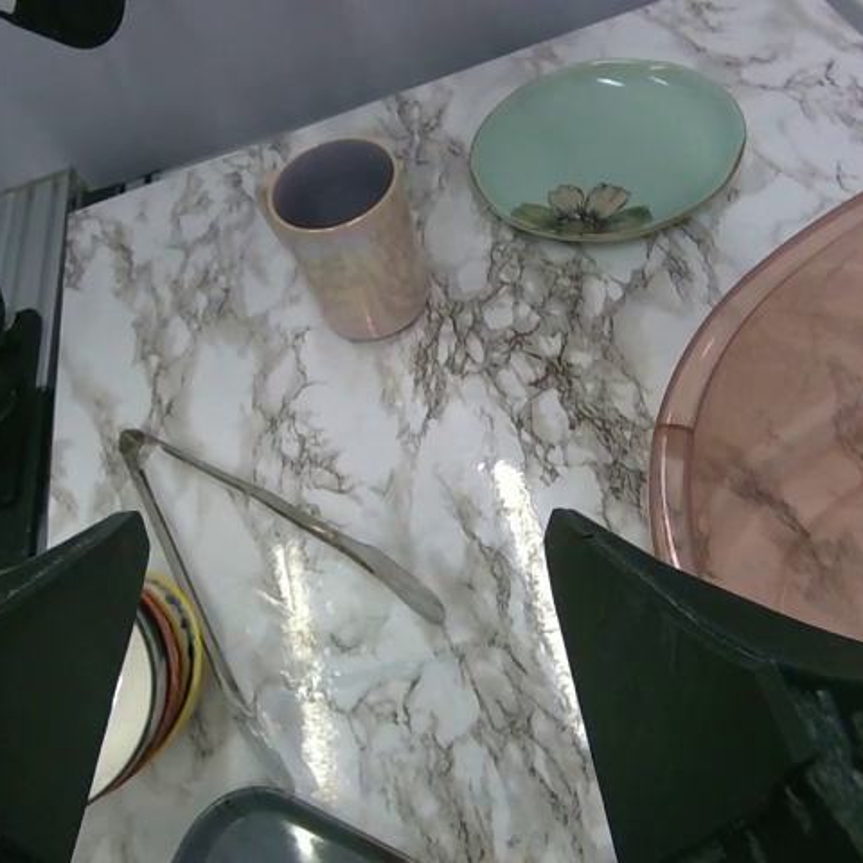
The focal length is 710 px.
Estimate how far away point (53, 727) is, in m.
0.105
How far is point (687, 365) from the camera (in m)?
0.274
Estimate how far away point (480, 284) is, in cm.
52.5
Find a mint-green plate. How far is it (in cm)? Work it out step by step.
Pixel: (604, 151)
Edge pixels: (480, 193), (737, 107)
Size in the image = √((737 - 480)² + (193 - 107)²) = 271 px
True size ≈ 19.5 cm
Depth = focal length · true size / size in the image = 710 · 19.5 / 271 = 51.1 cm
